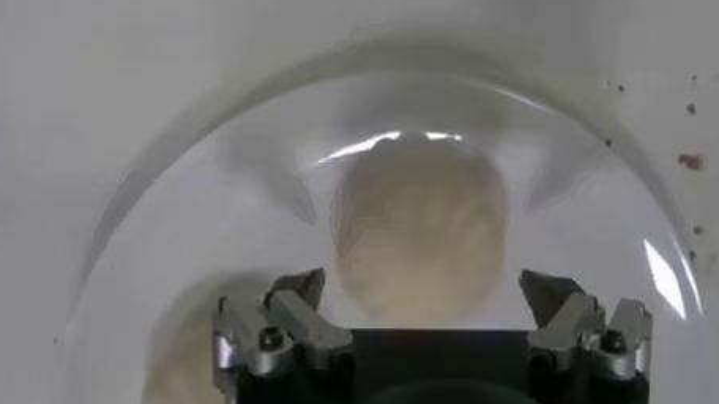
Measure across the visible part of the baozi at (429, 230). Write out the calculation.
Actual size ≈ 8.9 cm
Edge pixels: (331, 230), (506, 230)
Size in pixels = 506 − 331 = 175 px
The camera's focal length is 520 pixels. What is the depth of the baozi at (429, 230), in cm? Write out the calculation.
Depth = focal length × actual size ÷ size in pixels = 520 × 8.9 ÷ 175 = 26.4 cm
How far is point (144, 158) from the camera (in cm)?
25.2
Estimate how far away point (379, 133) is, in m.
0.257
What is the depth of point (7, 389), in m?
0.243
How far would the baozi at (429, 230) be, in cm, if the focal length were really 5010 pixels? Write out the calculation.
Depth = focal length × actual size ÷ size in pixels = 5010 × 8.9 ÷ 175 = 254.8 cm
